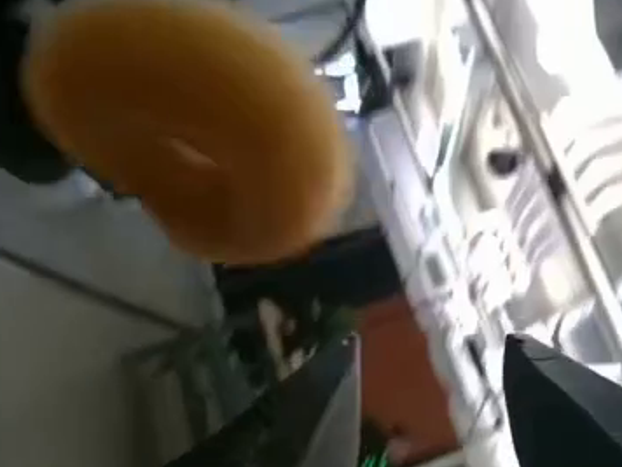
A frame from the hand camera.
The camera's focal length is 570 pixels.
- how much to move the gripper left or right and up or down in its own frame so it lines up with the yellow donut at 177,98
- left: 5.1 cm and up: 4.8 cm
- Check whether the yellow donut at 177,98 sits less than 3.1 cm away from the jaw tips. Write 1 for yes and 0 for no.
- 0
